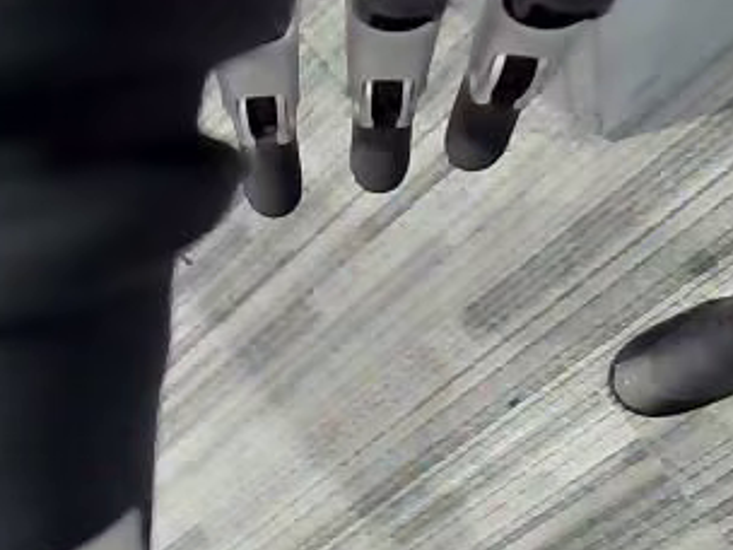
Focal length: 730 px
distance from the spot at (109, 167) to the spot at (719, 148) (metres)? 0.657 m
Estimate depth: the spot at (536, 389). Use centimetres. 66.2 cm
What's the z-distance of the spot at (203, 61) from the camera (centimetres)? 5.4 cm
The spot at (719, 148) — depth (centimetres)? 63.0 cm
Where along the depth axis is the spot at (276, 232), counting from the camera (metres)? 0.746 m
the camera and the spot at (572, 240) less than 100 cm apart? Yes
